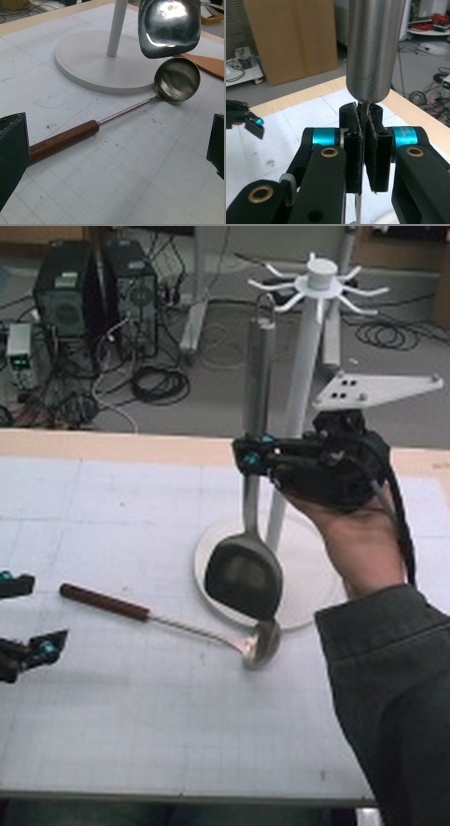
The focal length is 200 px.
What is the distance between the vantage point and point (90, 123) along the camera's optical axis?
247mm

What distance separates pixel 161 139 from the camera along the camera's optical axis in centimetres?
27.1

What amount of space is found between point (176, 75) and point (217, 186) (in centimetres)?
16.3

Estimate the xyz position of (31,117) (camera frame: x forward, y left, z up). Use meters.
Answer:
(0.257, 0.105, -0.008)

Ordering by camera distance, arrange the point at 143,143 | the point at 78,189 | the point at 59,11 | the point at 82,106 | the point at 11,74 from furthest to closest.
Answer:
the point at 59,11 > the point at 11,74 > the point at 82,106 > the point at 143,143 > the point at 78,189

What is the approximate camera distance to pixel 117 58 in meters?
0.38

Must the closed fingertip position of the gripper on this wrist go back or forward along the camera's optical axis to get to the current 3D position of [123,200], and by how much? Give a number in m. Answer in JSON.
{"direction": "forward", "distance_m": 0.090}

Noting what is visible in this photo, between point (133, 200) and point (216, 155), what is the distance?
14.6 centimetres

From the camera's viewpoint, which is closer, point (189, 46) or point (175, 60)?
point (189, 46)

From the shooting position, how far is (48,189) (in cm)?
19.8

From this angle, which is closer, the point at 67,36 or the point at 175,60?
the point at 175,60

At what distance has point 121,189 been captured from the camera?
0.21m

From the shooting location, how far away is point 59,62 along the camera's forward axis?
337 mm

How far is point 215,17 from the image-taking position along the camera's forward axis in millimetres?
2385

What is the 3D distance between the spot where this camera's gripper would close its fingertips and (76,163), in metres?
0.13

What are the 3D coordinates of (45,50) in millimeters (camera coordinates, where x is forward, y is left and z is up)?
(380, 128, 119)

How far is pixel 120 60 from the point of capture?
1.231 feet

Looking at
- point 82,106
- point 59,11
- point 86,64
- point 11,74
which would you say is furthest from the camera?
point 59,11

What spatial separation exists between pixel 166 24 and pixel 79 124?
0.17 meters

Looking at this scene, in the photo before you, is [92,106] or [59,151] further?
[92,106]

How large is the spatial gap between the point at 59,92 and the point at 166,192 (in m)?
0.20

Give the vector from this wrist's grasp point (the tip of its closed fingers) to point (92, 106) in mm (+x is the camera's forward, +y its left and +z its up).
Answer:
(179, 31, 16)

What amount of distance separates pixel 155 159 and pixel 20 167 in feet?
0.63

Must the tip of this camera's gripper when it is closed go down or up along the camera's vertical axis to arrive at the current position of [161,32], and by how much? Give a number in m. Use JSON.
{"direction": "up", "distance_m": 0.106}

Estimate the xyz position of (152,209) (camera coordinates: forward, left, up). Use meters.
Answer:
(0.203, -0.040, -0.096)

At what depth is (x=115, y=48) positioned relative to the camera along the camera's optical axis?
14.50 inches

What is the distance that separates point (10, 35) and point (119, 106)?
0.28 metres
